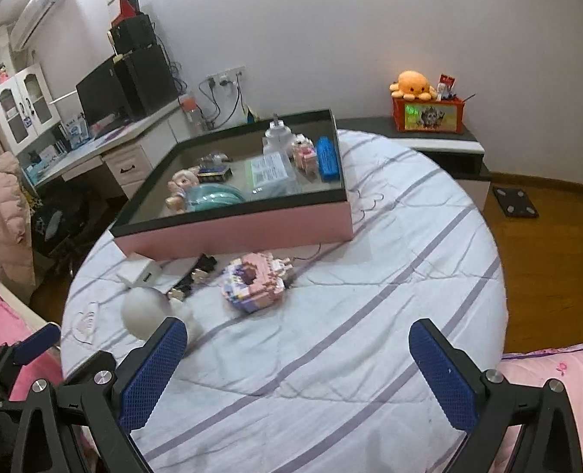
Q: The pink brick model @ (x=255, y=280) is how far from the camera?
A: About 21.5 cm
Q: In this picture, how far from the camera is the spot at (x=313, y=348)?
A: About 18.1 cm
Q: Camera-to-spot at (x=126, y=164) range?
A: About 109.1 cm
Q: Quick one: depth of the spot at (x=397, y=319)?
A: About 18.0 cm
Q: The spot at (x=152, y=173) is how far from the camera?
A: About 36.5 cm
